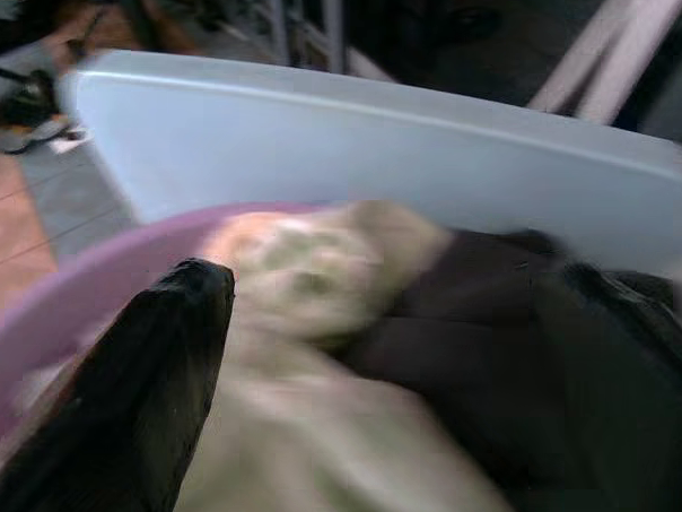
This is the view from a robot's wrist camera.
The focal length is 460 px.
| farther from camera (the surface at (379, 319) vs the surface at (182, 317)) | The surface at (379, 319) |
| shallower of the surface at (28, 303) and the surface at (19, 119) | The surface at (28, 303) |
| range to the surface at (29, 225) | 37.3 inches |
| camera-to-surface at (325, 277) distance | 7.5 inches |
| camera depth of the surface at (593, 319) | 3.1 inches |
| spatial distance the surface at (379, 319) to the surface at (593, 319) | 4.4 inches |
